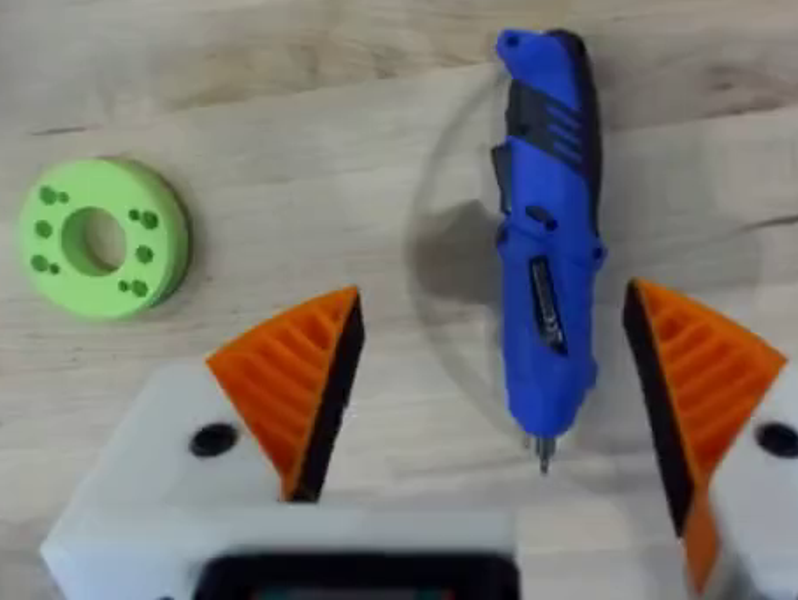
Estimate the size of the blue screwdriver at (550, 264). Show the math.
Actual size ≈ 20.2 cm
Opposite edges: (541, 34), (558, 435)
Apparent size = √((558 − 541)² + (435 − 34)²) = 401 px
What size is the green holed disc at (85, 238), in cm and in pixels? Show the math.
Actual size ≈ 9.0 cm
Opposite edges: (20, 238), (188, 238)
Apparent size = 188 − 20 = 168 px
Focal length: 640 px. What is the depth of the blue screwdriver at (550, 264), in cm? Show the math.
Depth = focal length × actual size / apparent size = 640 × 20.2 / 401 = 32.2 cm
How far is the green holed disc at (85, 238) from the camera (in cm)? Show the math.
Depth = focal length × actual size / apparent size = 640 × 9.0 / 168 = 34.3 cm
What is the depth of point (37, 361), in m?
0.39
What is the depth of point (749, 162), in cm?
34.7
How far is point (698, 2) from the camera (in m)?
0.34
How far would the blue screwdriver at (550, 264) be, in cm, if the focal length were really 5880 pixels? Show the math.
Depth = focal length × actual size / apparent size = 5880 × 20.2 / 401 = 296.2 cm
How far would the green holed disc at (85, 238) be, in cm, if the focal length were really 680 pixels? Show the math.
Depth = focal length × actual size / apparent size = 680 × 9.0 / 168 = 36.4 cm
